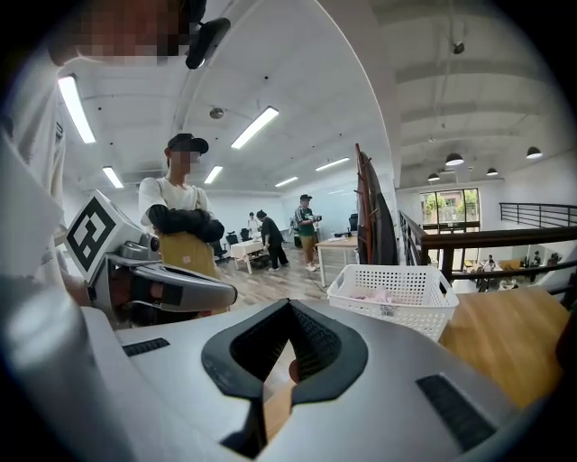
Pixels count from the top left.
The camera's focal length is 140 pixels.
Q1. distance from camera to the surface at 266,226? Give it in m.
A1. 3.200 m.

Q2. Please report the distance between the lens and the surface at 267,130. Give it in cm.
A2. 296.3 cm.

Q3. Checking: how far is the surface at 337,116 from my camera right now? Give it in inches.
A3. 107.6 in.

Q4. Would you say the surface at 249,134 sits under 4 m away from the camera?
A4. Yes.

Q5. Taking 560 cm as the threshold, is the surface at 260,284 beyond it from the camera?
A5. No.

